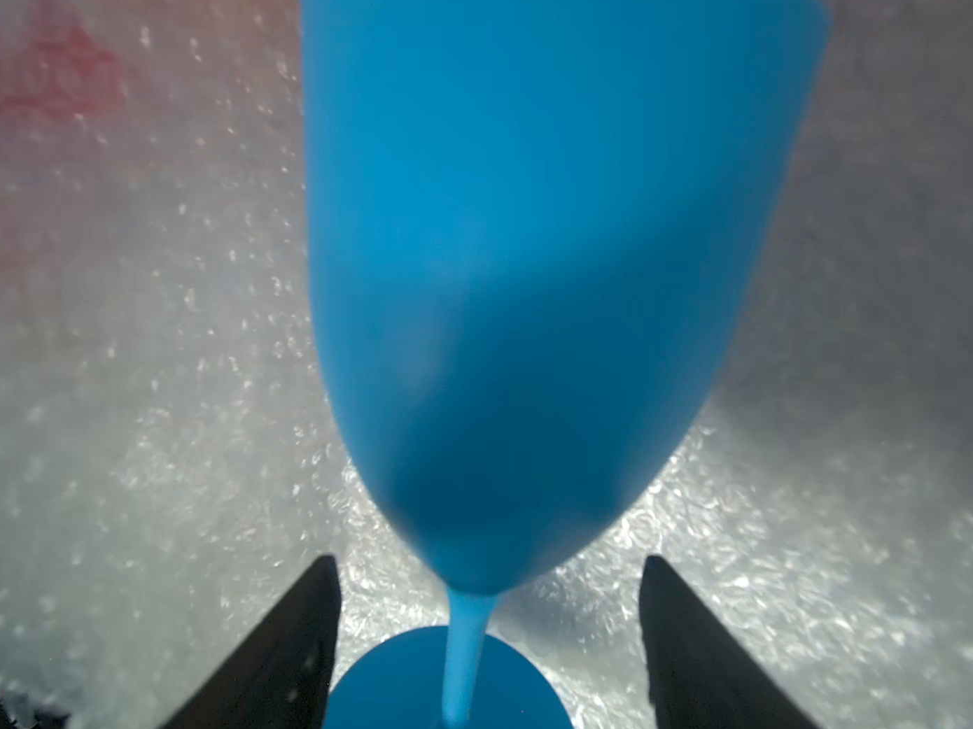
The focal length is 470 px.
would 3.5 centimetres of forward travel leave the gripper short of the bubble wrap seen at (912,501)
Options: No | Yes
No
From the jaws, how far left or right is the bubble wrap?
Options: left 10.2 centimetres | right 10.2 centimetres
right 10.2 centimetres
